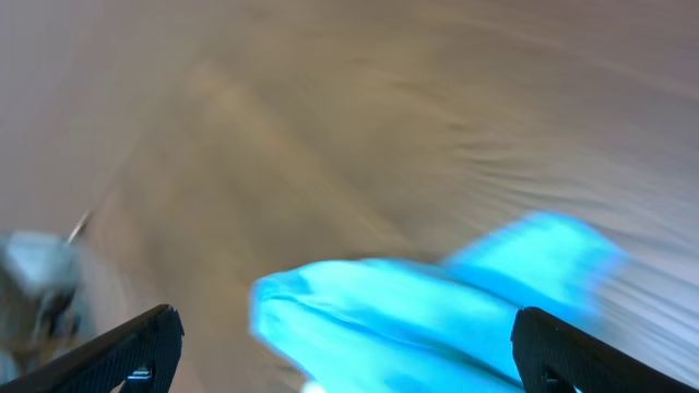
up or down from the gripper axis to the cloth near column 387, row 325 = down
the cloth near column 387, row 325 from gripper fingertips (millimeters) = 227
